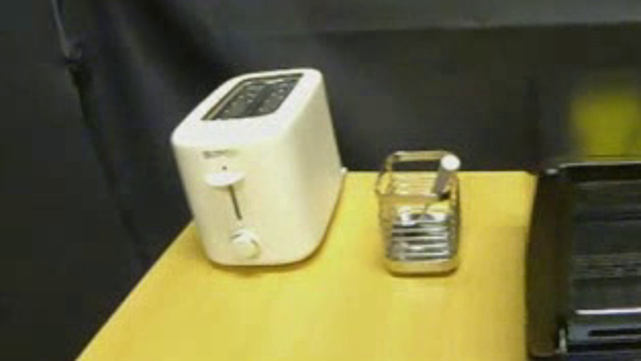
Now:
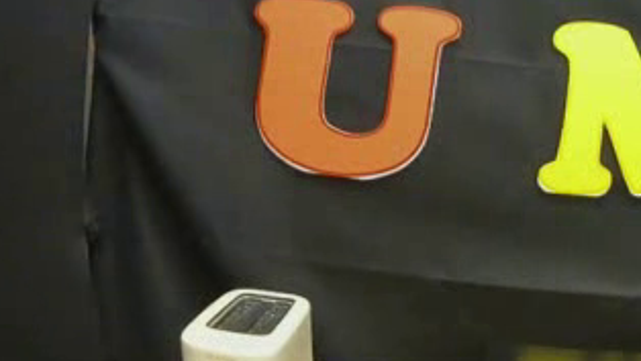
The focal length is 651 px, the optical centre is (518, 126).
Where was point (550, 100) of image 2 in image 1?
out of view
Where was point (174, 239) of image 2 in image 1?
[161, 41]
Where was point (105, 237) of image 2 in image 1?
[90, 65]
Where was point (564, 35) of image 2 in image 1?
out of view
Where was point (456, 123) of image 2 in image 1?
out of view
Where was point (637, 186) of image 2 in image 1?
out of view
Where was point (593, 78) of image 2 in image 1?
out of view
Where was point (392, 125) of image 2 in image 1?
out of view
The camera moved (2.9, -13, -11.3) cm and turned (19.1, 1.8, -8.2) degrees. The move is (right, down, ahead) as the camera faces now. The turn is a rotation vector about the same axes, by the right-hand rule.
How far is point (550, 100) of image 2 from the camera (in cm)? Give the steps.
In image 1: out of view, so can't triangulate
Depth by eye ~ 100.7 cm
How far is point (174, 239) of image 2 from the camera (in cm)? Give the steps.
In image 1: (161, 41)
Lens distortion: too large to triangulate
Depth by eye ~ 92.1 cm
